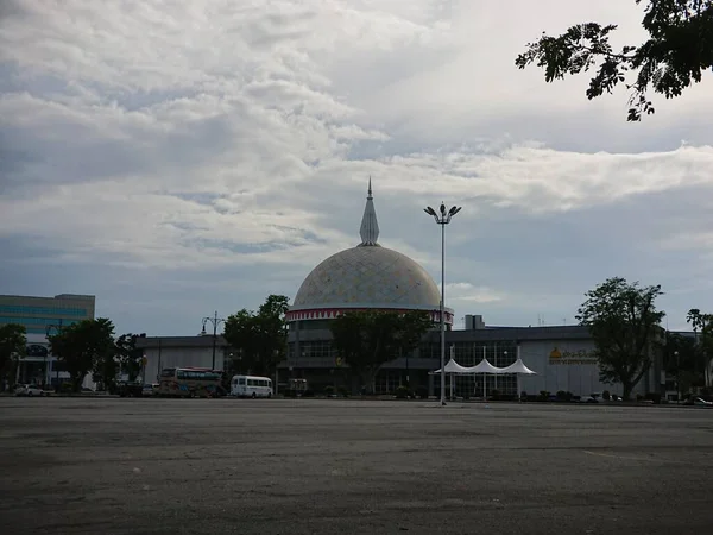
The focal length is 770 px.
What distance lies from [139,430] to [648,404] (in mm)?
51271

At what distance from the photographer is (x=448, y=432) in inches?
754

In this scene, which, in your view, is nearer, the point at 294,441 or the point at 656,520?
the point at 656,520

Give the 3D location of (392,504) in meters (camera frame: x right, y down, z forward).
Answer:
(0.38, 2.46, 7.94)

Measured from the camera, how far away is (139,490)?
8.59 meters

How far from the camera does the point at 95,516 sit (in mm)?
7090

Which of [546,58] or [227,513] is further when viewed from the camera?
[546,58]

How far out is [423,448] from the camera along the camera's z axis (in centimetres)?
1417

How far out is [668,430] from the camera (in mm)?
22250

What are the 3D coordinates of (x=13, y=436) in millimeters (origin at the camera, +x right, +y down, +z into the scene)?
(-6863, 3390, 15344)

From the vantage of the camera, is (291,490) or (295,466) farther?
(295,466)

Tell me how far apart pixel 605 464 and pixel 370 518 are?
630 cm

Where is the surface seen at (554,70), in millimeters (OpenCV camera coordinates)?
(2347, -2333, 9094)

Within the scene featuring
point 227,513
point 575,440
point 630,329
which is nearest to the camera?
point 227,513

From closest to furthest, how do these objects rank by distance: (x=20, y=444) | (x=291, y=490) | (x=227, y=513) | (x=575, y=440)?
1. (x=227, y=513)
2. (x=291, y=490)
3. (x=20, y=444)
4. (x=575, y=440)

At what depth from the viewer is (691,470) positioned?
1164cm

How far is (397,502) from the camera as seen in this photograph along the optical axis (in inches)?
318

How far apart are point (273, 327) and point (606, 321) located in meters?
32.8

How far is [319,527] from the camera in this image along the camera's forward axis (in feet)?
22.1

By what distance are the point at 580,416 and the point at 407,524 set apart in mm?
26147

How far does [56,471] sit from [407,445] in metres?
6.96

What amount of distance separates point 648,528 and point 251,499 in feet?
12.8

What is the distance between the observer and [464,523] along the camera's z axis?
23.0 ft
